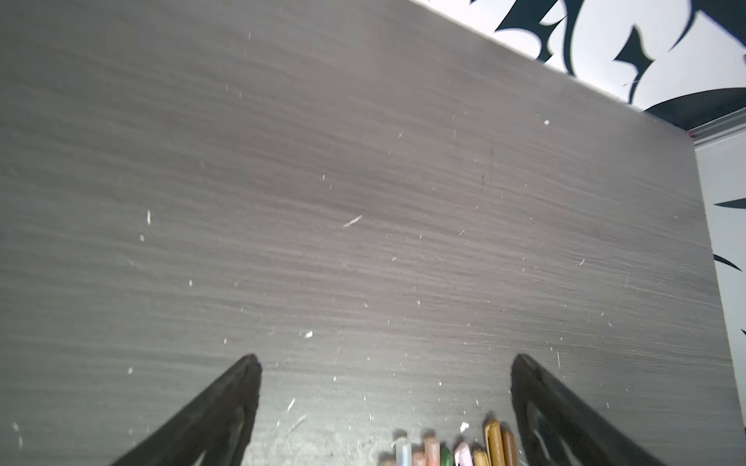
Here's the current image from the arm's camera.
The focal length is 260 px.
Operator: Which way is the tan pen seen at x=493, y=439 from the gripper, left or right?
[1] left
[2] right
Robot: 2
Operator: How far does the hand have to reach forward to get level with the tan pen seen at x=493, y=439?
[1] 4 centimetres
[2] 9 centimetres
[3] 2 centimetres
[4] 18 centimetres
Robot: 2
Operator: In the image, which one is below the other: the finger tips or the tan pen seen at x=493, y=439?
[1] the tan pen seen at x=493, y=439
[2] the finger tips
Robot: 1
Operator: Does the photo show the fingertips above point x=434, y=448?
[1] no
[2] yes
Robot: 2
